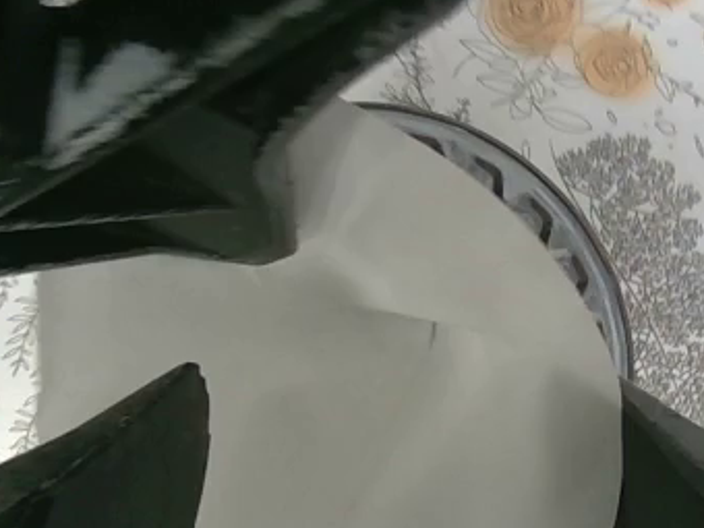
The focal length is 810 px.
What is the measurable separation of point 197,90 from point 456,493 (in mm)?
94

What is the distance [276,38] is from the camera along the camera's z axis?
6.8 centimetres

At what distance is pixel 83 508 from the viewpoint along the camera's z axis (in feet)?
0.303

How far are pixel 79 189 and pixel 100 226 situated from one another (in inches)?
0.91

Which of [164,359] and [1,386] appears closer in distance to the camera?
[164,359]

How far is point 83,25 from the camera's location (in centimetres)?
8.8

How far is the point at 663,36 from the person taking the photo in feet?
1.062

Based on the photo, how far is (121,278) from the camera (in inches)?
6.70

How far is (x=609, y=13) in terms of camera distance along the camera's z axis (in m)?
0.326

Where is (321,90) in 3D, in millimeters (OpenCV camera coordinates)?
(-3, -17, 82)

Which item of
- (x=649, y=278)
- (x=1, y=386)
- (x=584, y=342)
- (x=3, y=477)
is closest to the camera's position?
(x=3, y=477)

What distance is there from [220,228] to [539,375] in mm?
60

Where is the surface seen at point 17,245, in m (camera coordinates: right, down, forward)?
(-0.053, -0.003, 0.132)

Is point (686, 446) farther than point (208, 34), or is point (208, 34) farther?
point (686, 446)

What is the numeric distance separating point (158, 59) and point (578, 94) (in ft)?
0.903

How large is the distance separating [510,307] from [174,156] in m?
0.059

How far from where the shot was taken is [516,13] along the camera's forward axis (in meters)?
0.330

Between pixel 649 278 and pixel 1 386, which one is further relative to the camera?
pixel 1 386

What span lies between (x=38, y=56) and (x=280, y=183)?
0.044 metres

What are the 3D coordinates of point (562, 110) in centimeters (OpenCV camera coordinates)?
(8.5, -6.2, 32.5)

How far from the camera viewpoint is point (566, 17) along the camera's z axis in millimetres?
328

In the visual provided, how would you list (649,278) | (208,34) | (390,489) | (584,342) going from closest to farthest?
1. (208,34)
2. (584,342)
3. (390,489)
4. (649,278)

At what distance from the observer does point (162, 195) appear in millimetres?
129
